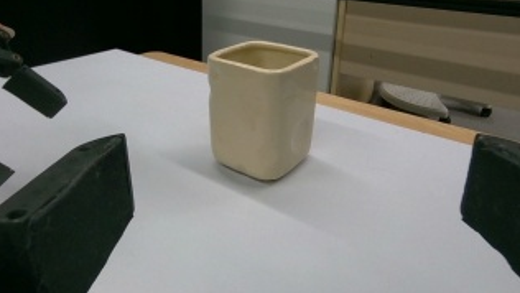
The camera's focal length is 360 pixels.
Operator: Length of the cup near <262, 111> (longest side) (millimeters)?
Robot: Around 134 millimeters, longest side.
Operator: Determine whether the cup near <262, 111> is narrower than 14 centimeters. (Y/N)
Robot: Y
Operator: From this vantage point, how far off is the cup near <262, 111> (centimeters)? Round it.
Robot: That's 29 centimeters.
